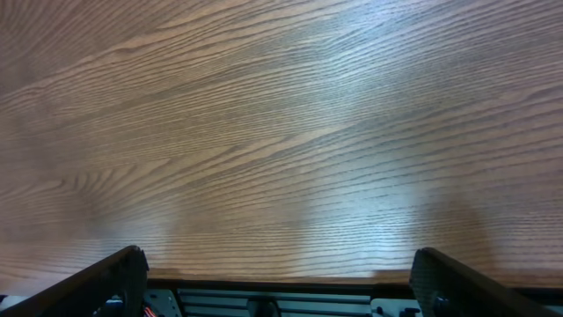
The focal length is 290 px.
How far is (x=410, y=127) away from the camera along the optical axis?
28.6 centimetres

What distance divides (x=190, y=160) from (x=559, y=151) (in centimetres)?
39.6

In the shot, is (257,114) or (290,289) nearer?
(257,114)

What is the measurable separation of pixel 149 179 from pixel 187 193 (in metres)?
0.068

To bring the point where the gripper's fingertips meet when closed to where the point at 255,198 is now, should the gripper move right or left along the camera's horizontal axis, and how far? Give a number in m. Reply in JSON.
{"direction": "left", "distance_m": 0.030}

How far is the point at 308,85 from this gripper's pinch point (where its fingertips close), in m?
0.244

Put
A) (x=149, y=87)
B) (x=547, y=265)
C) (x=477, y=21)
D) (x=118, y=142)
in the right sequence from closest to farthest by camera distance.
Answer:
1. (x=477, y=21)
2. (x=547, y=265)
3. (x=149, y=87)
4. (x=118, y=142)

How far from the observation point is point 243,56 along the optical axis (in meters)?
0.323

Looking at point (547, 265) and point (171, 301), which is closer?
point (547, 265)

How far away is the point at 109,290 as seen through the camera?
7.5 cm

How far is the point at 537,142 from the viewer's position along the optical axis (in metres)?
0.254

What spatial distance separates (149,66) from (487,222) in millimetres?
432

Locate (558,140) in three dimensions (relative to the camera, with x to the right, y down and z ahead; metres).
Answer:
(0.246, -0.015, 0.249)

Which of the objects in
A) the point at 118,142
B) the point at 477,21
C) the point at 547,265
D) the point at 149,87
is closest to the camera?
the point at 477,21

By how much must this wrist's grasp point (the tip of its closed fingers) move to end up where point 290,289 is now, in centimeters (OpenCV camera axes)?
(1.6, 14.4, 29.1)

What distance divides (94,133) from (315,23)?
0.371 m

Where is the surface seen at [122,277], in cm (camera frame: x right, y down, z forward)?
(-4.5, 3.5, 8.1)

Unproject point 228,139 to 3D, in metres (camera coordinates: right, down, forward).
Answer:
(-0.064, -0.022, 0.362)

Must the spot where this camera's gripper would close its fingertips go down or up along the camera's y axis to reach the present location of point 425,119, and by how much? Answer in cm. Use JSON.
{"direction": "up", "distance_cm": 7.2}

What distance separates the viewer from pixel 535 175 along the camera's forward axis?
26.2 centimetres

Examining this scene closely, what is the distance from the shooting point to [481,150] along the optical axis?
271 millimetres

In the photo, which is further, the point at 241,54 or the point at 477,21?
the point at 241,54

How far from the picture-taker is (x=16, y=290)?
688 mm

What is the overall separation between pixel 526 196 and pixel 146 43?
0.453 meters

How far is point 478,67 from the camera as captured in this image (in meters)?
0.253

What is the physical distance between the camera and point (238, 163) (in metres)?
0.367

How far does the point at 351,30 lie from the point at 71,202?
0.543 m
